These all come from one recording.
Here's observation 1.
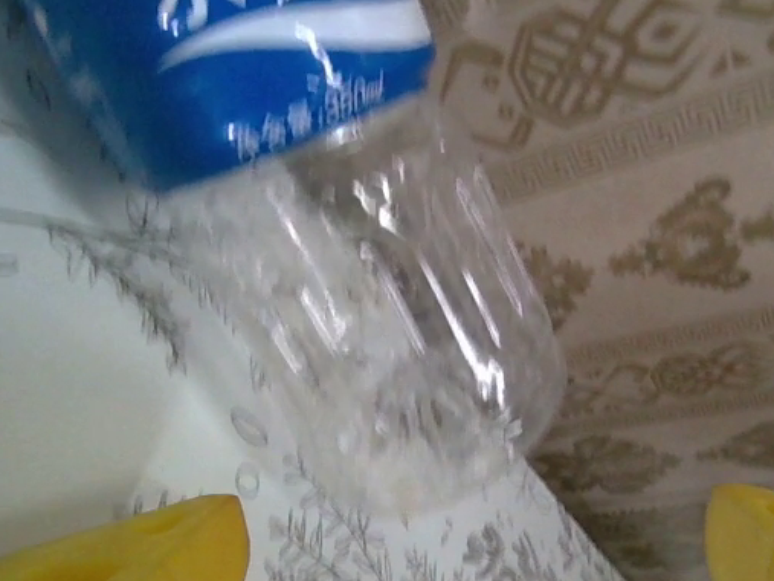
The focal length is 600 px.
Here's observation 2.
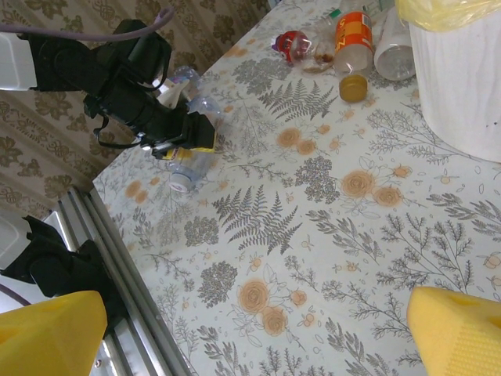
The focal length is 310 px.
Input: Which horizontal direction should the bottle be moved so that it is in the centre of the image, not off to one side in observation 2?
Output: left
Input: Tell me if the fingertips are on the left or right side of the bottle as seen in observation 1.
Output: right
